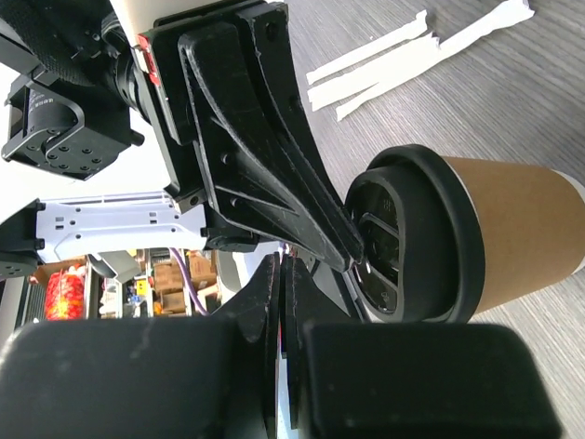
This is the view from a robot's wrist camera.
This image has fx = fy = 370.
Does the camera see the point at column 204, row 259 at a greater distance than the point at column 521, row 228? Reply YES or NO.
YES
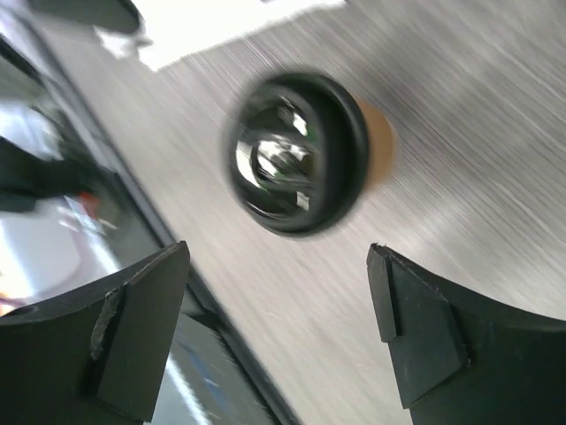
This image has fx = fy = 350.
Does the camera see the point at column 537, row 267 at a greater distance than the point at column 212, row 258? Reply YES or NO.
NO
